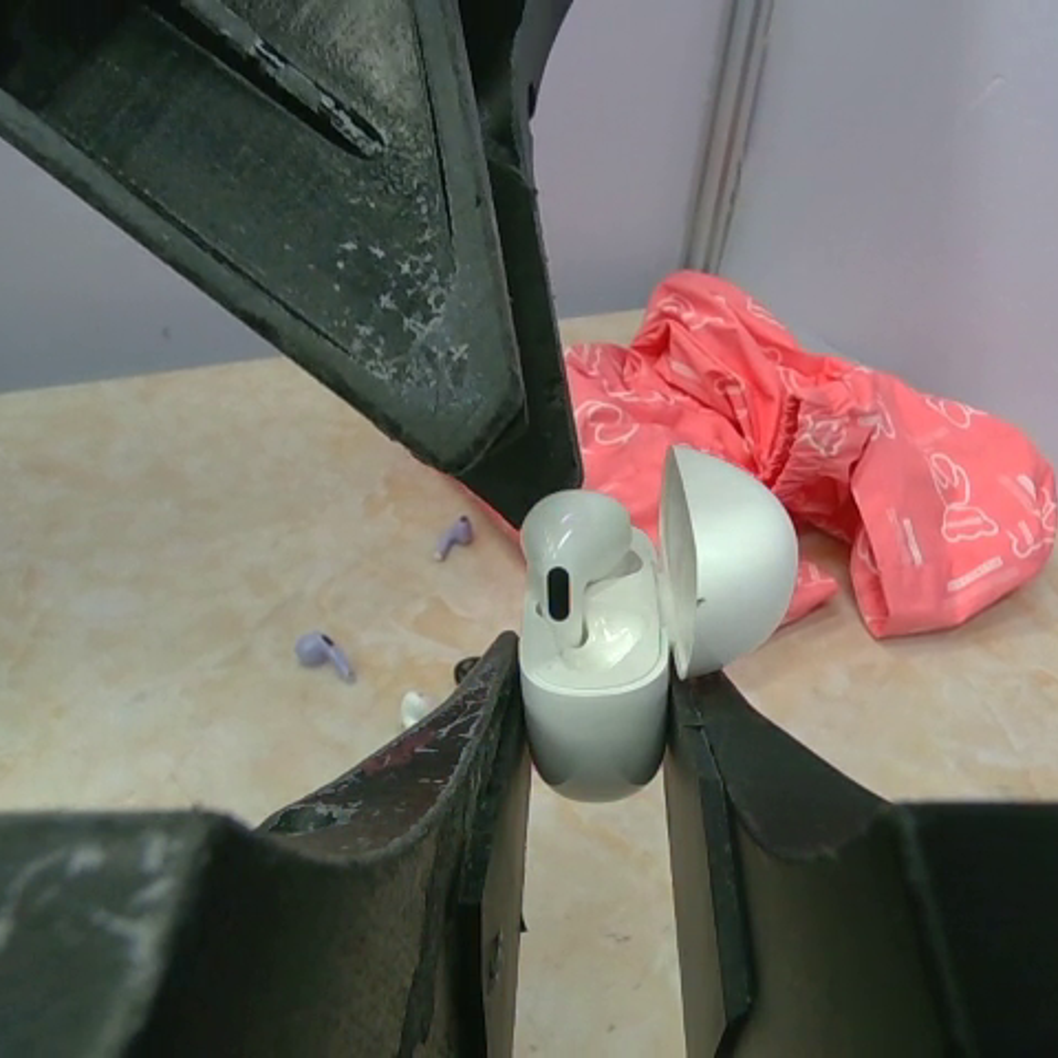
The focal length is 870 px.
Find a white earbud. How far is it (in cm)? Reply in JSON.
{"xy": [574, 530], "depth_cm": 12.1}
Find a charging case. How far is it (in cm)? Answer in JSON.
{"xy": [686, 607], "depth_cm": 11.0}
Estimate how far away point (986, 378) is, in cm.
69.1
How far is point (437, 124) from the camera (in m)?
0.092
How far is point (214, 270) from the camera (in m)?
0.092
